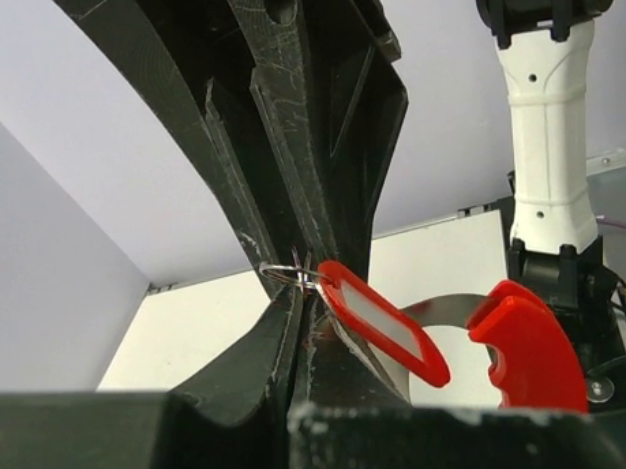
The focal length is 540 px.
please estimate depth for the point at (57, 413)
3.3 cm.
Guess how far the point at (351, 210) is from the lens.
15.9 cm.
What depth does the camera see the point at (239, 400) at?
7.3 cm.
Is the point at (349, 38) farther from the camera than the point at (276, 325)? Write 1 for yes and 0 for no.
1
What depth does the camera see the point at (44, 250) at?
91.0 cm.
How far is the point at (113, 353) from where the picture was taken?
98.8 cm.
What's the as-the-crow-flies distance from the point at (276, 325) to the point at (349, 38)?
9.3 cm.
